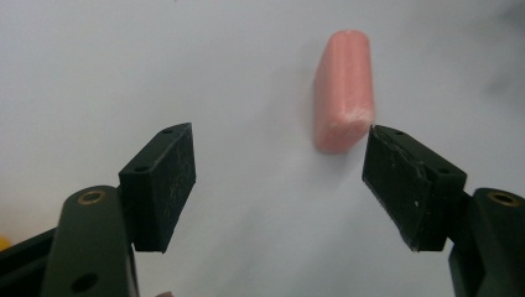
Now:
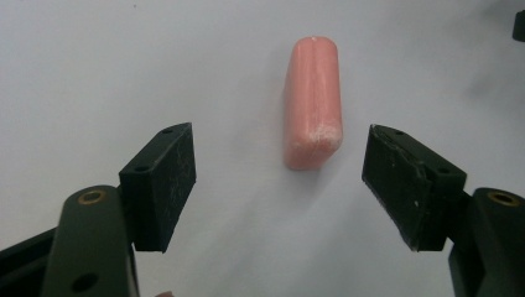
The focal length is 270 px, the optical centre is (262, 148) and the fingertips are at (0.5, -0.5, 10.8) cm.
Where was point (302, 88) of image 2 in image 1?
[339, 75]
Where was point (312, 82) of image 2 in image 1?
[347, 70]
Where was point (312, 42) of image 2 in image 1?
[347, 35]
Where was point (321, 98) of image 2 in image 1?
[355, 84]
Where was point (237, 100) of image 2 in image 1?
[270, 89]
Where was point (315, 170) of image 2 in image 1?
[343, 153]
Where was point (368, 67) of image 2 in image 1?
[393, 62]
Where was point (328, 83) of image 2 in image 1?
[362, 71]
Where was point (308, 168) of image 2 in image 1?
[337, 152]
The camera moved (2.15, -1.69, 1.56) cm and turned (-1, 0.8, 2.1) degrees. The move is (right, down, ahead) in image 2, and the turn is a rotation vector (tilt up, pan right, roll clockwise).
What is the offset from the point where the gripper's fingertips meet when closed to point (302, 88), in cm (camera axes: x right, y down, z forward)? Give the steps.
In image 1: (339, 75)
Lens distortion: small
Corrected for the turn = (339, 75) rotated by (1, -0.8, -2.1) degrees = (333, 67)
Parallax in x = 333 − 302 = 31 px
Pixels from centre = 333 − 262 = 71 px
Depth = (focal length × move right − pixels from centre × move ahead) ÷ parallax = (270 × 2.15 − 71 × 1.56) ÷ 31 = (580.5 − 110.76) ÷ 31 = 469.74 ÷ 31 = 15.2 cm
Right of the camera = (x − centre x) × depth ÷ focal length = (302 − 262) × 15.2 ÷ 270 = 2.3 cm
Down from the camera = (y − centre y) × depth ÷ focal length = (88 − 148) × 15.2 ÷ 270 = -3.4 cm
From the fingertips = (right, down, depth) − fingertips = (2.3, -3.4, 15.2) − (0.5, -0.5, 10.8) = (1.8, -2.9, 4.4) cm
Would closing now pinch that exact spot? no
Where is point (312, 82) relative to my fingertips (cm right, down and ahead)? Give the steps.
In image 1: (347, 70)
Lens distortion: small
Corrected for the turn = (347, 70) rotated by (1, -0.8, -2.1) degrees = (340, 62)
Parallax in x = 340 − 312 = 28 px
Pixels from centre = 340 − 262 = 78 px
Depth = (focal length × move right − pixels from centre × move ahead) ÷ parallax = (270 × 2.15 − 78 × 1.56) ÷ 28 = (580.5 − 121.68) ÷ 28 = 458.82 ÷ 28 = 16.4 cm
Right of the camera = (x − centre x) × depth ÷ focal length = (312 − 262) × 16.4 ÷ 270 = 3.0 cm
Down from the camera = (y − centre y) × depth ÷ focal length = (82 − 148) × 16.4 ÷ 270 = -4.0 cm
From the fingertips = (right, down, depth) − fingertips = (3.0, -4.0, 16.4) − (0.5, -0.5, 10.8) = (2.5, -3.5, 5.6) cm
Would closing now pinch that exact spot? no
